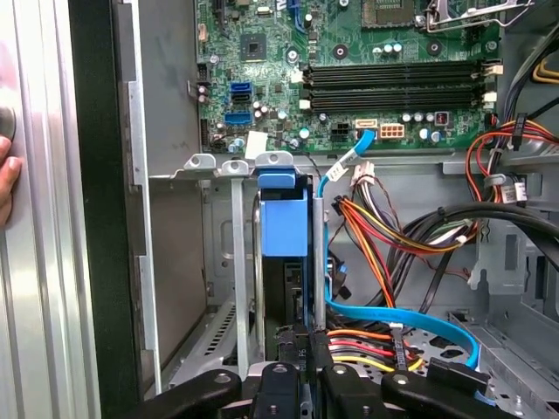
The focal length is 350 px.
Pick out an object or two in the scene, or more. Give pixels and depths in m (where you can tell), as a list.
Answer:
- disk [285,223]: 0.161 m
- grey drive cage [237,262]: 0.168 m
- blue flat cable [410,319]

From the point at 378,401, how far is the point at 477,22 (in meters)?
0.296

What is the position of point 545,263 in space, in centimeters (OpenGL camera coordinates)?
(22.8, -4.2, -29.3)

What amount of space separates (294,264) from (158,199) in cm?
11.0

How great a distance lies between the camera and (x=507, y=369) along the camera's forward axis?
21.4cm

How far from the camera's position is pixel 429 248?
236 millimetres

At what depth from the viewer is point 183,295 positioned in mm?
262

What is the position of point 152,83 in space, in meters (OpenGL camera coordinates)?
(-0.082, 0.084, -0.221)

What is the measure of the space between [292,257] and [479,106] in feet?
0.732

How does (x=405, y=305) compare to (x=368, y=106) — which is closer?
(x=368, y=106)

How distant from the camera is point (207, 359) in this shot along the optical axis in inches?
8.44

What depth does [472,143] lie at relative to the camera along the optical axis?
0.269 meters

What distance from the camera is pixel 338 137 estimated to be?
0.292 metres

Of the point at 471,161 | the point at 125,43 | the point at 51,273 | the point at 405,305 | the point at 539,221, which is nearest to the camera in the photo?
the point at 125,43

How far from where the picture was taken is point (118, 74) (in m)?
0.147

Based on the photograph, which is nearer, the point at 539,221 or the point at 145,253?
the point at 145,253

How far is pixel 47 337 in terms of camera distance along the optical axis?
35.4cm

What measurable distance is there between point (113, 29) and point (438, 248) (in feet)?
0.745
